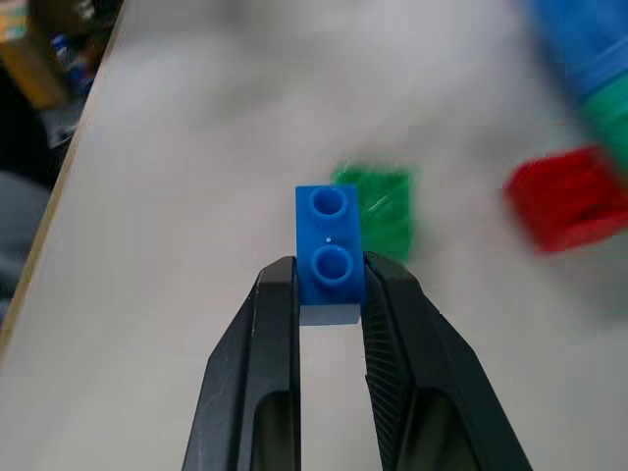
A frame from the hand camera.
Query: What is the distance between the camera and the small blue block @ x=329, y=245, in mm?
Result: Maybe 90 millimeters.
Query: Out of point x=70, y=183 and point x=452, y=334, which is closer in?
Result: Point x=452, y=334 is closer to the camera.
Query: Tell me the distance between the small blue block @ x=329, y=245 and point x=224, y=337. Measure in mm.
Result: Close to 32 millimeters.
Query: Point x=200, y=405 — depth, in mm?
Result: It's 60 millimeters away.
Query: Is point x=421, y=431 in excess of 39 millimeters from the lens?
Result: yes
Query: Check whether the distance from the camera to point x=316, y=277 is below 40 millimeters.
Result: no
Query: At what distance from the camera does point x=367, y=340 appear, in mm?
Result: Around 89 millimeters.
